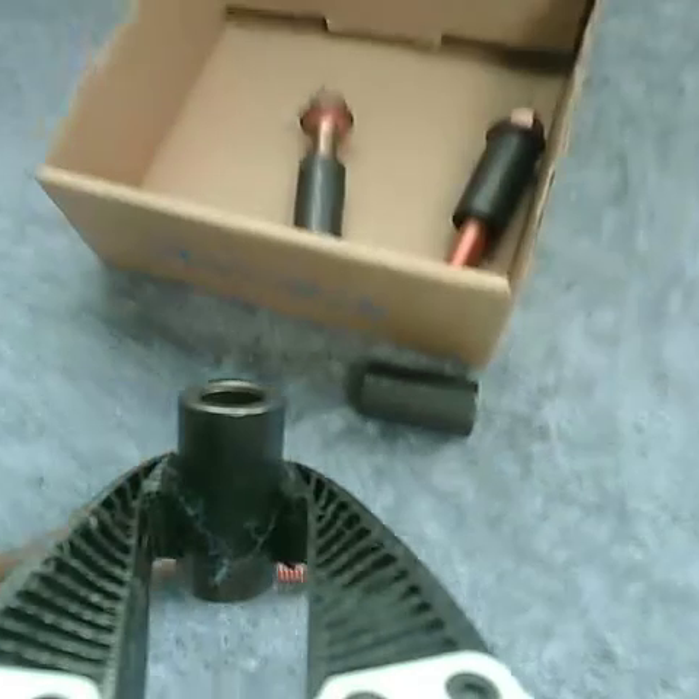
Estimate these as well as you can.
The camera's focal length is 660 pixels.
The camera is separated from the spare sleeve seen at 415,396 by 20.1 cm.
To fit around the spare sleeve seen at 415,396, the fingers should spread 1.8 cm.
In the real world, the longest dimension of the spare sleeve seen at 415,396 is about 4.4 cm.
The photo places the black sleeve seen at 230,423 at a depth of 10.3 cm.
